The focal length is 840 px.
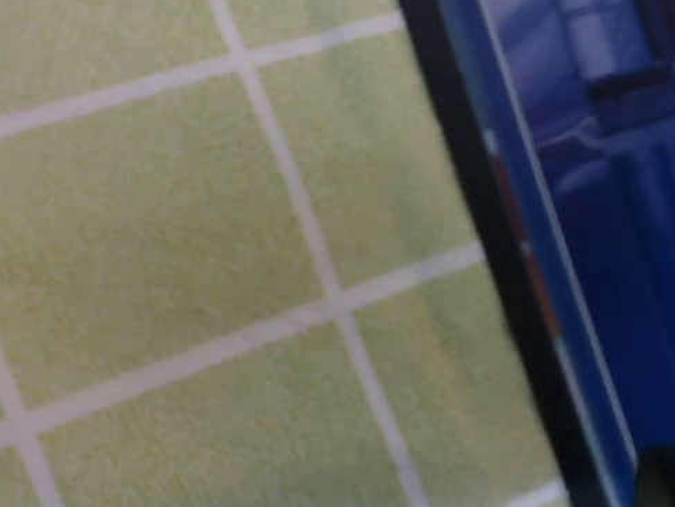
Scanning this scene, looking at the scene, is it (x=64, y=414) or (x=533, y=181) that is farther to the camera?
(x=533, y=181)

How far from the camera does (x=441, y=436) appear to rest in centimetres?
13.7

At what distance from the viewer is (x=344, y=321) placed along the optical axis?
136mm

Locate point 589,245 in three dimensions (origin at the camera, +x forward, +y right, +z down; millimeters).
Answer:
(144, 44, -1)

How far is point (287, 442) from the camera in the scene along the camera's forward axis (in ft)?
0.429

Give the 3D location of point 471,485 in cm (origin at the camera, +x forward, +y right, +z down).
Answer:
(13.6, 2.2, 3.8)

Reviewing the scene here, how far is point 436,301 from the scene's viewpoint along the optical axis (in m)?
0.141

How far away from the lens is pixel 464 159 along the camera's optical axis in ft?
0.478

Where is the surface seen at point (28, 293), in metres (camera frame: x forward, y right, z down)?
(0.127, -0.045, 0.006)

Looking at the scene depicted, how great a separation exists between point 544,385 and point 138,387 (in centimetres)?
6.7

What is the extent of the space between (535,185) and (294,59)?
1.82 inches

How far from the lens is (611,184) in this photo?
14.7 cm

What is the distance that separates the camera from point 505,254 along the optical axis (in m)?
0.144

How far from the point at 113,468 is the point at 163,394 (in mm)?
13

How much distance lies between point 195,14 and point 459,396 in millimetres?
76

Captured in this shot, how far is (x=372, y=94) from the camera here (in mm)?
145

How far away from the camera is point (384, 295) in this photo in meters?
0.139

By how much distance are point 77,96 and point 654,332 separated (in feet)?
0.337
